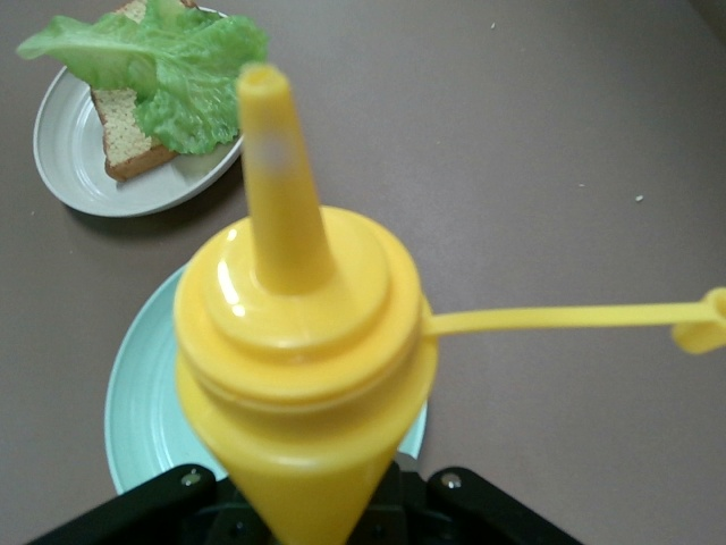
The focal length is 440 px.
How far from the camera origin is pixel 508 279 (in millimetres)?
279

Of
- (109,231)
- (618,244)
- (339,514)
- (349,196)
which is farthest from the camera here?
(109,231)

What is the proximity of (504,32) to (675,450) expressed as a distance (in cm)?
30.9

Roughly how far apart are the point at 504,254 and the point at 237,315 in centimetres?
24.4

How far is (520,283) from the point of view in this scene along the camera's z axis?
0.909 ft

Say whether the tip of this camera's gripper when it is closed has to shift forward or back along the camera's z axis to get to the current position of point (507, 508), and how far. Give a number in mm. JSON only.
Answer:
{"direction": "back", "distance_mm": 64}

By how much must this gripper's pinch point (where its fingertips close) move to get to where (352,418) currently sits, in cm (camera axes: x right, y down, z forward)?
(0.9, -3.6, -9.2)

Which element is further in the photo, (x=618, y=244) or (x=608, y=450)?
(x=618, y=244)

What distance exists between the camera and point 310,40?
373mm

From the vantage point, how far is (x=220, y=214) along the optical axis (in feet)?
1.092

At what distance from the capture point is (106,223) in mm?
349

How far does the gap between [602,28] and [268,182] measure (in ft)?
1.214

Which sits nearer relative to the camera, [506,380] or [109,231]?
[506,380]

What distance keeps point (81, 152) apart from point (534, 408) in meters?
0.403

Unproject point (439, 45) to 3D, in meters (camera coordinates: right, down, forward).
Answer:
(0.058, -0.182, 0.347)

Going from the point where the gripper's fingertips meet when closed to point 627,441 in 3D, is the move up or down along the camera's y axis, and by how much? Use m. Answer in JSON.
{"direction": "down", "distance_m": 0.032}

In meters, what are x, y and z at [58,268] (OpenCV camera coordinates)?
(-0.243, -0.005, 0.343)

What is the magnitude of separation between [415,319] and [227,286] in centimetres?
3.1

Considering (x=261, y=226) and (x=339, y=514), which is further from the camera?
(x=339, y=514)

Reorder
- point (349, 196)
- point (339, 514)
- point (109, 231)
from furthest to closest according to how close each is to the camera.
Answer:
point (109, 231), point (349, 196), point (339, 514)

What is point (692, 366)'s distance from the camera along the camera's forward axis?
0.804 ft

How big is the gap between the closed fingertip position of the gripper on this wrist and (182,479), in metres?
0.066

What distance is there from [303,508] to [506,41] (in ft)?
1.181

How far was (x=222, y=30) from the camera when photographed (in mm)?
315

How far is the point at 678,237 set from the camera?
10.59 inches

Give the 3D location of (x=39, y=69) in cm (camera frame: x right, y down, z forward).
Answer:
(-31.7, -19.8, 42.2)

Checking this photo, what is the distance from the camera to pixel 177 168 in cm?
34.6
